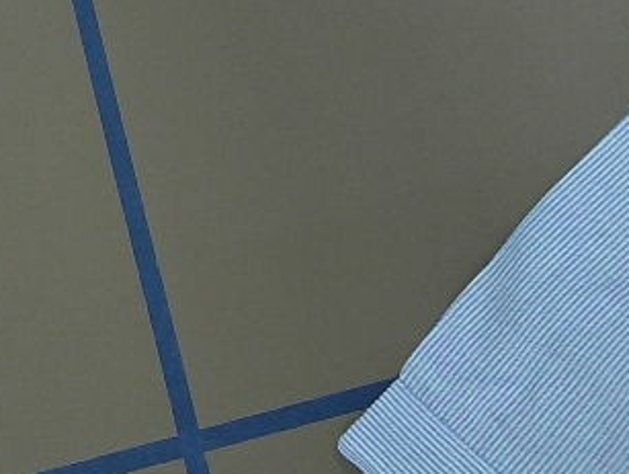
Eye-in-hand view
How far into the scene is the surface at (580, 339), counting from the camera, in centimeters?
44.7 centimeters

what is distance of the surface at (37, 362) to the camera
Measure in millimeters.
439 millimeters

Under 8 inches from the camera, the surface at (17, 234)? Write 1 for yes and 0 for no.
0

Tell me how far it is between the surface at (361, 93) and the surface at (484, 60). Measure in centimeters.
6.1 centimeters

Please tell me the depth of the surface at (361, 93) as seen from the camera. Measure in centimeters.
45.9 centimeters

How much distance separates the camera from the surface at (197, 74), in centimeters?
45.8 centimeters

